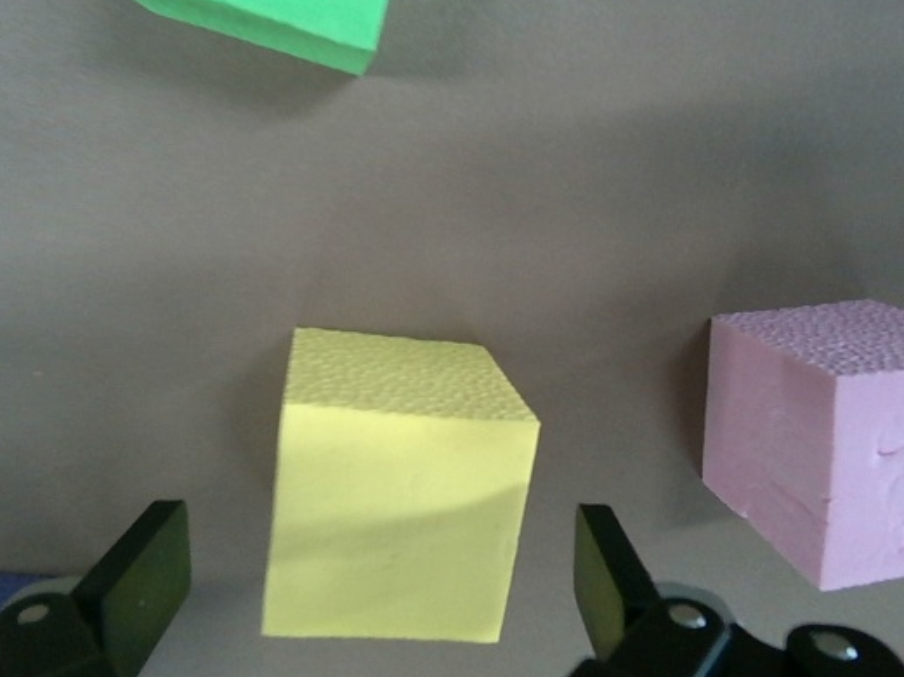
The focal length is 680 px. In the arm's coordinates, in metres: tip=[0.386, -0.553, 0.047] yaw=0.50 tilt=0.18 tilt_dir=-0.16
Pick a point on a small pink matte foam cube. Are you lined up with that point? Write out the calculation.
Small pink matte foam cube: at (840, 433)
Where the gripper would land: (381, 542)
Offset right in the image ≈ 0.121 m
Offset up in the image ≈ 0.019 m
Image right, in the arm's axes = (cos(yaw), sin(yaw)) = (cos(0.50), sin(0.50)) = (0.878, 0.479)
Image up, in the arm's axes = (-sin(yaw), cos(yaw)) = (-0.479, 0.878)
Move = offset right * image right + offset up * image up = 0.121 * (0.878, 0.479) + 0.019 * (-0.479, 0.878) = (0.097, 0.075) m
Target = tip + move = (0.386, -0.553) + (0.097, 0.075) = (0.483, -0.478) m
Length of the move = sqrt(0.097^2 + 0.075^2) = 0.123 m
Lined up (within 0.02 m)? 0.123 >= 0.02, so no
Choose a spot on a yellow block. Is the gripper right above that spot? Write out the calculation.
Yellow block: at (408, 438)
Where the gripper would land: (381, 542)
Offset right in the image ≈ 0.006 m
Offset up in the image ≈ 0.031 m
Image right, in the arm's axes = (cos(yaw), sin(yaw)) = (cos(0.50), sin(0.50)) = (0.878, 0.479)
Image up, in the arm's axes = (-sin(yaw), cos(yaw)) = (-0.479, 0.878)
Move = offset right * image right + offset up * image up = 0.006 * (0.878, 0.479) + 0.031 * (-0.479, 0.878) = (-0.010, 0.030) m
Target = tip + move = (0.386, -0.553) + (-0.010, 0.030) = (0.376, -0.523) m
Length of the move = sqrt((-0.010)^2 + 0.030^2) = 0.032 m
Lined up (within 0.02 m)? 0.032 >= 0.02, so no
